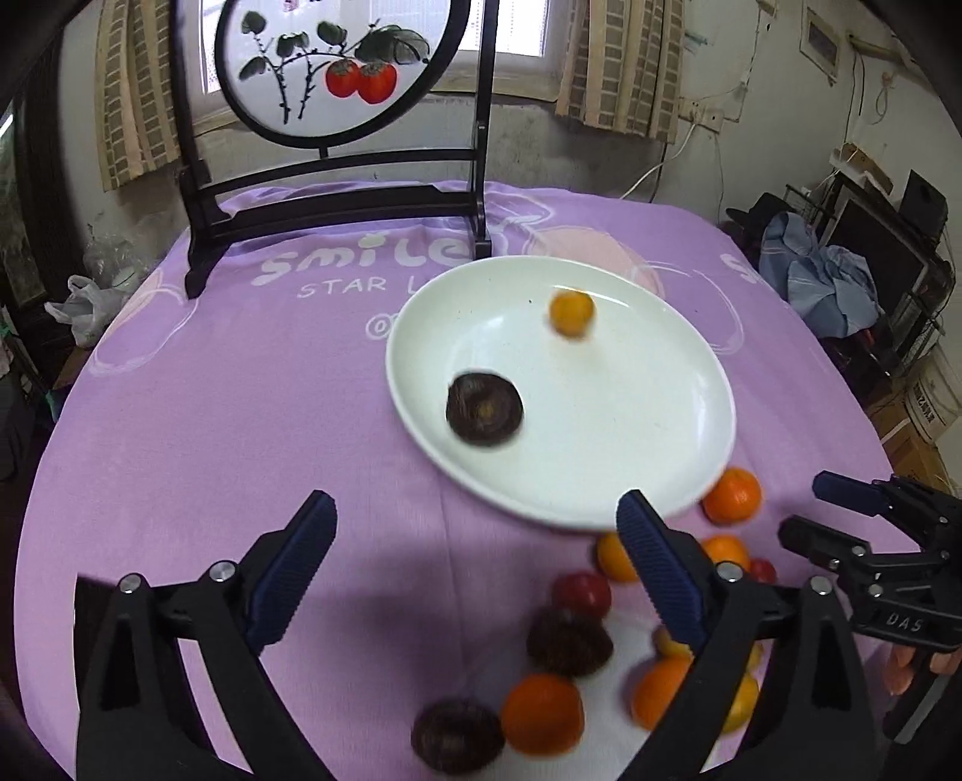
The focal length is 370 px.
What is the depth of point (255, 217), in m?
0.349
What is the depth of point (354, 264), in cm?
34.5
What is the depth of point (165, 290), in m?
0.316
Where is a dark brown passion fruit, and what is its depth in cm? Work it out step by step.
Pixel: (486, 410)
Endpoints: (446, 409), (522, 409)
Size in the image = 522 − 446 = 76 px
Real size ≈ 4.6 cm
Depth = focal length × real size ÷ size in the image = 370 × 4.6 ÷ 76 = 22.4 cm
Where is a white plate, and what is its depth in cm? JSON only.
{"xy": [632, 405], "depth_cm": 25.4}
